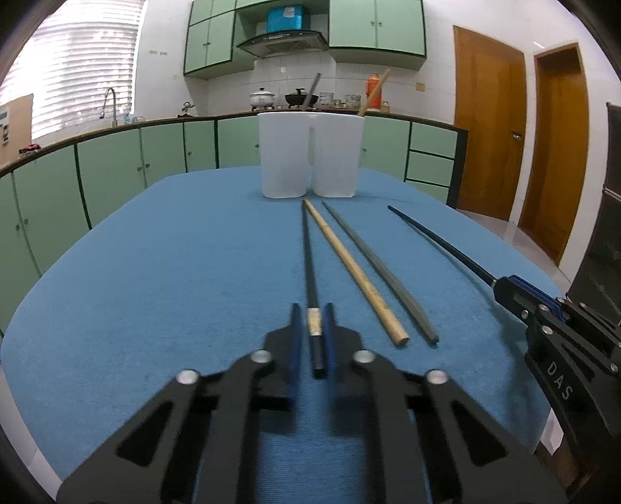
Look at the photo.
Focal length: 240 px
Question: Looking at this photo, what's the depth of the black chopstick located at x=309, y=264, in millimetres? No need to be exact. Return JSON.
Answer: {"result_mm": 173}

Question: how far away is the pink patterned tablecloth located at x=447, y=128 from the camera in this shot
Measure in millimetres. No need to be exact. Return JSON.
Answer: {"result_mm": null}

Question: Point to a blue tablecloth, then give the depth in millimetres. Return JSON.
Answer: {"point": [155, 279], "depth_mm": 153}

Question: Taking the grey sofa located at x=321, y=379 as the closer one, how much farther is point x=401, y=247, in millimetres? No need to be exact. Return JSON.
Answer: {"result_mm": null}

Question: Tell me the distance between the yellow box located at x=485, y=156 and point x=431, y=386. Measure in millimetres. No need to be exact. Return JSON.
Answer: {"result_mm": null}

